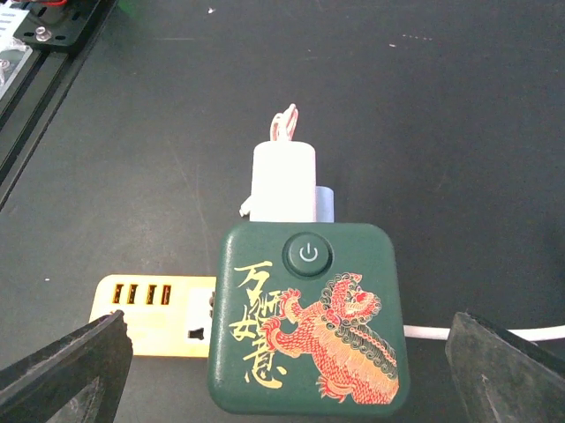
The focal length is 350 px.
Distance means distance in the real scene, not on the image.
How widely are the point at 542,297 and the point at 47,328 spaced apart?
35.2 centimetres

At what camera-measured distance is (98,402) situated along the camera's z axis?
84 millimetres

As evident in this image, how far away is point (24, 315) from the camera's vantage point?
9.67 inches

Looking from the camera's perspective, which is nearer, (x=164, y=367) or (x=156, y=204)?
(x=164, y=367)

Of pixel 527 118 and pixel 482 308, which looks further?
pixel 527 118

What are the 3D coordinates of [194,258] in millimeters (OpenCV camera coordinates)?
(-64, 35, 261)

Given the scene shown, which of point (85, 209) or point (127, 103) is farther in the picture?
point (127, 103)

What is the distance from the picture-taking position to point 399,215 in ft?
0.892

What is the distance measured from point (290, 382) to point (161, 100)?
0.302 metres

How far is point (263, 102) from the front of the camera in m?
0.323

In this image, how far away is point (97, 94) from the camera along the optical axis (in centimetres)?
33.2

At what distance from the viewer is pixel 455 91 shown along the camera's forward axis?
32.3 cm

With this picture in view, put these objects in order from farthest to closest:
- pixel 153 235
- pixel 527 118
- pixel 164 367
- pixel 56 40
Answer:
pixel 56 40 → pixel 527 118 → pixel 153 235 → pixel 164 367

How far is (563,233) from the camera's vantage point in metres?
0.262

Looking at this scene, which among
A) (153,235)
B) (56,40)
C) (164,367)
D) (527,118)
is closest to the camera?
(164,367)

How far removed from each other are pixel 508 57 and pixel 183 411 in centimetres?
42.2

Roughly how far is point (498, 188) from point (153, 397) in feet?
0.990

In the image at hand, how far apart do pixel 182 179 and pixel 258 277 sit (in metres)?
0.207

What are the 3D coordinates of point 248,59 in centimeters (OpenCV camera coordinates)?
(-3.1, -15.5, 34.7)

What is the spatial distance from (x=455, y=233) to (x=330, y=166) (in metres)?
0.110

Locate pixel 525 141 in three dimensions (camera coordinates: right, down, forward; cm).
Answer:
(21.5, -6.2, 29.8)

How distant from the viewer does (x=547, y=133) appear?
30.1cm

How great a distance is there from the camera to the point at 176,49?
35.6 cm
